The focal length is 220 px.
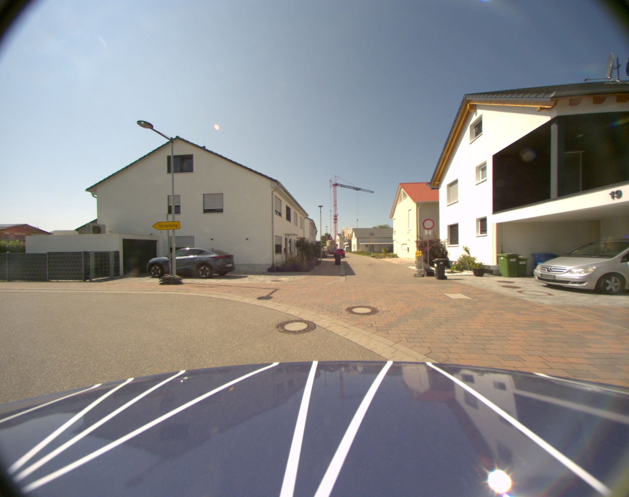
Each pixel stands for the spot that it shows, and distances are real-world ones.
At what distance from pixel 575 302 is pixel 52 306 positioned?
50.2ft

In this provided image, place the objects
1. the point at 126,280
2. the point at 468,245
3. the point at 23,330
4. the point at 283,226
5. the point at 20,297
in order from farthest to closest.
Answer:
the point at 283,226 → the point at 468,245 → the point at 126,280 → the point at 20,297 → the point at 23,330

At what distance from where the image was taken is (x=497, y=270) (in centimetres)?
1055

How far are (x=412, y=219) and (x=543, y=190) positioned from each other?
1284cm

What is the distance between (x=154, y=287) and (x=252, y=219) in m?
6.87

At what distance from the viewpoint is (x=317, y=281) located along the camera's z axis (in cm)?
1130

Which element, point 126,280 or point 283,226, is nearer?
point 126,280

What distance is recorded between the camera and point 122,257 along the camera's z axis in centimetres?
1265

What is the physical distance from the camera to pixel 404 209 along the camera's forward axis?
85.5ft

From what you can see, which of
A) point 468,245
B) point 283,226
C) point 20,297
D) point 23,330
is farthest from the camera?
point 283,226

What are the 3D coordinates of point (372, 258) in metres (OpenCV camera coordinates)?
(8.14, 1.08, 31.53)

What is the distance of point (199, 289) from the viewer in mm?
8914

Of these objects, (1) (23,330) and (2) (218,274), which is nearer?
(1) (23,330)

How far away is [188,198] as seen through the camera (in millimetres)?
15028

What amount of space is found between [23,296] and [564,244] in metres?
23.0

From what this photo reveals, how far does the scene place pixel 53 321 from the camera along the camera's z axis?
541 centimetres

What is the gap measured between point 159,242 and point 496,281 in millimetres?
19758

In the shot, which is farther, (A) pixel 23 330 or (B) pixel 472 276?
(B) pixel 472 276

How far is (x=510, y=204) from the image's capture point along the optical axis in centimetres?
1069

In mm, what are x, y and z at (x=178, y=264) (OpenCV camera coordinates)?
(-6967, 676, 11193)

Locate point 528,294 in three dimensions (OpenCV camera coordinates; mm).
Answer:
(6890, 1410, 7155)

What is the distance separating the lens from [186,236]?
1514 centimetres

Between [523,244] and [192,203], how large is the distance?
19.1 meters
